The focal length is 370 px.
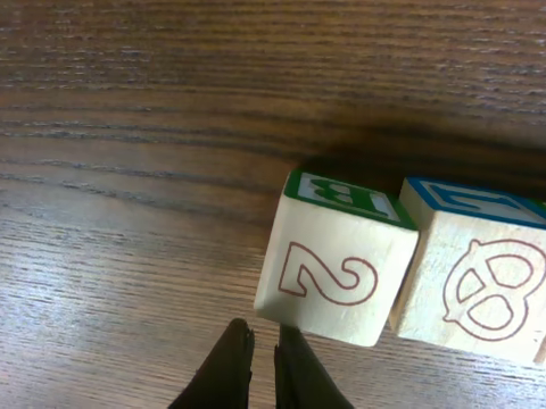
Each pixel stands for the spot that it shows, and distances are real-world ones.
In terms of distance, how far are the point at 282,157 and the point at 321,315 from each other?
45mm

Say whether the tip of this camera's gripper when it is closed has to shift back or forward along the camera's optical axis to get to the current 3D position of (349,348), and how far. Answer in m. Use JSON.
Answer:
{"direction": "forward", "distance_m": 0.025}

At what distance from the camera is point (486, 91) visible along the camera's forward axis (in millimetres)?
93

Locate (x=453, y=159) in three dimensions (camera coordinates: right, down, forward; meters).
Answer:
(0.048, -0.012, 0.099)

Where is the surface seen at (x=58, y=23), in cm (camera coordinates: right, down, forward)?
(-6.2, -5.2, 10.3)

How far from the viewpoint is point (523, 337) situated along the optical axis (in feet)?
0.255

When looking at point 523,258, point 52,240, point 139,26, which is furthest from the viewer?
point 52,240

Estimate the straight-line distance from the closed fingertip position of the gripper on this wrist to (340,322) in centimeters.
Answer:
2.3

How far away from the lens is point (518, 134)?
95mm

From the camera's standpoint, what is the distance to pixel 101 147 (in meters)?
0.112

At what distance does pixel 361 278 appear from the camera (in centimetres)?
7.9

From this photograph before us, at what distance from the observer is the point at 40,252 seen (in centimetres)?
12.7

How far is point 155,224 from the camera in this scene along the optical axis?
0.384ft

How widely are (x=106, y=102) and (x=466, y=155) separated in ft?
0.336

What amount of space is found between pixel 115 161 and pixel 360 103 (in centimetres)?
7.4

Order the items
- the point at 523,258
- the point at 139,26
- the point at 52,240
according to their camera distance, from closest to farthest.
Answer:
the point at 523,258
the point at 139,26
the point at 52,240

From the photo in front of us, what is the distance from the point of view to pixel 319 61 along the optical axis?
9.7 cm

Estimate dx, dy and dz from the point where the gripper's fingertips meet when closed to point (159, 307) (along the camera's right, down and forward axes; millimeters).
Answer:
(-36, 1, 31)

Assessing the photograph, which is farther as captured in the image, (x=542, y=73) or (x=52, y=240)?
(x=52, y=240)

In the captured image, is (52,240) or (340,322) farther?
(52,240)

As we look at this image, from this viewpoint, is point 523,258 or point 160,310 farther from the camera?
point 160,310

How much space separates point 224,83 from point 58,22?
5.2 centimetres

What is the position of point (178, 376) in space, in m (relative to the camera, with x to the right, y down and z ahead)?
(-0.035, 0.063, 0.134)

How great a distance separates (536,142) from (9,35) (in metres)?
0.149

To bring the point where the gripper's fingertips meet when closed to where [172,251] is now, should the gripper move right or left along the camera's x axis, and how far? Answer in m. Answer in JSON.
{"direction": "left", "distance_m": 0.029}

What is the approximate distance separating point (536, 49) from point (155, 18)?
9.6cm

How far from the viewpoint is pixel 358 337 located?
0.275 ft
